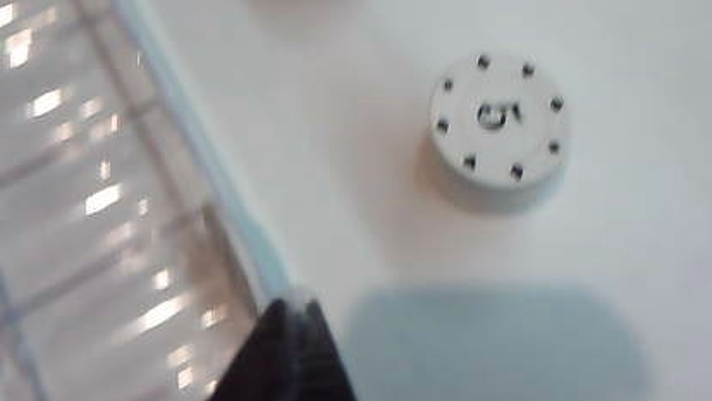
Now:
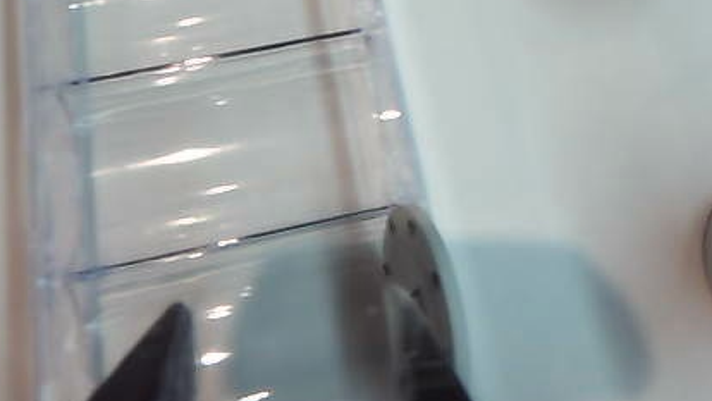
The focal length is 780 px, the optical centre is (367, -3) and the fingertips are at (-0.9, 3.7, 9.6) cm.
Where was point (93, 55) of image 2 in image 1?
out of view
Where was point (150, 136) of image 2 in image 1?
[28, 220]
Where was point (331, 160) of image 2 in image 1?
[162, 191]
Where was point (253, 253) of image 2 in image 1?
[123, 268]
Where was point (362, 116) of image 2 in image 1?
[176, 155]
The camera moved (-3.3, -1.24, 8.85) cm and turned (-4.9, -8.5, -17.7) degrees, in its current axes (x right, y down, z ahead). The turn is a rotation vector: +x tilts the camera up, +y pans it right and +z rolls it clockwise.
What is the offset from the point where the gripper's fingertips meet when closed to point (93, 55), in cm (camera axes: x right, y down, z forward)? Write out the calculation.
In image 1: out of view, so can't triangulate
Depth by eye ≈ 18.7 cm
Right of the camera = (x - centre x) × depth / focal length = (93 - 367) × 18.7 / 780 = -6.6 cm
Down from the camera = (y - centre y) × depth / focal length = (55 - (-3)) × 18.7 / 780 = 1.4 cm
Offset = (right, down, depth) - fingertips = (-6.6, 1.4, 18.7) - (-0.9, 3.7, 9.6) = (-5.7, -2.3, 9.1) cm
Would the fingertips close on that exact spot? no
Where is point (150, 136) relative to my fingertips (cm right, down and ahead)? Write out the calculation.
In image 1: (28, 220)
Lens distortion: small
Without the rotation = (28, 220) rotated by (4.9, 8.5, 17.7) degrees = (123, 52)
Parallax in y = 52 - 136 = -84 px
Pixels from centre = 52 - (-3) = 55 px
Depth = (focal length × move down - pixels from centre × move ahead) / parallax = (780 × (-1.24) - 55 × 8.85) / (-84) = (-967.2 - 486.75) / (-84) = -1453.95 / (-84) = 17.3 cm
Right of the camera = (x - centre x) × depth / focal length = (150 - 367) × 17.3 / 780 = -4.8 cm
Down from the camera = (y - centre y) × depth / focal length = (136 - (-3)) × 17.3 / 780 = 3.1 cm
Offset = (right, down, depth) - fingertips = (-4.8, 3.1, 17.3) - (-0.9, 3.7, 9.6) = (-3.9, -0.6, 7.7) cm
Would the fingertips close on that exact spot? no
